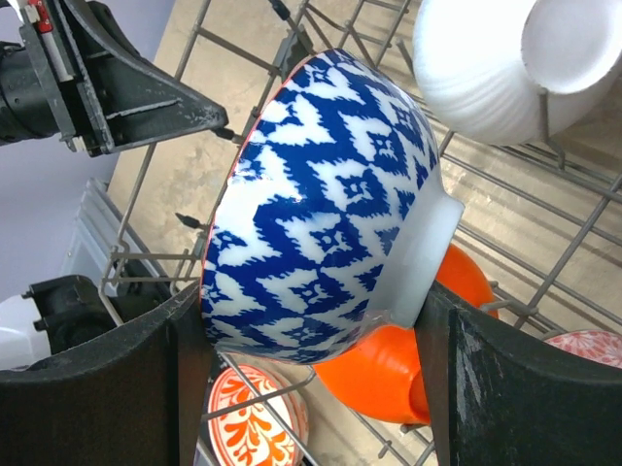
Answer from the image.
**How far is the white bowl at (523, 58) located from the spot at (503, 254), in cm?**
Around 14.2 centimeters.

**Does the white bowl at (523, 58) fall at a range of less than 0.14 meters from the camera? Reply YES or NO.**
NO.

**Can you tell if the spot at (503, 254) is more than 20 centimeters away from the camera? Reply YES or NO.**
YES.

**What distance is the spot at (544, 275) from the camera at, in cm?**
Around 26.5 centimeters.

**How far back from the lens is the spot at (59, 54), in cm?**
Around 26.5 centimeters.

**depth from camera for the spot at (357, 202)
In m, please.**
Around 0.108 meters.

